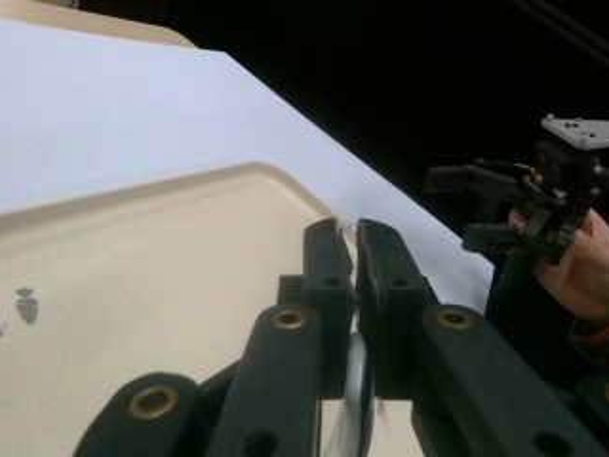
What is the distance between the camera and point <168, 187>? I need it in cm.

29.5 cm

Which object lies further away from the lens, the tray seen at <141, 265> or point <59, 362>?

the tray seen at <141, 265>

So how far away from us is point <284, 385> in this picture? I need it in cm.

5.7 cm

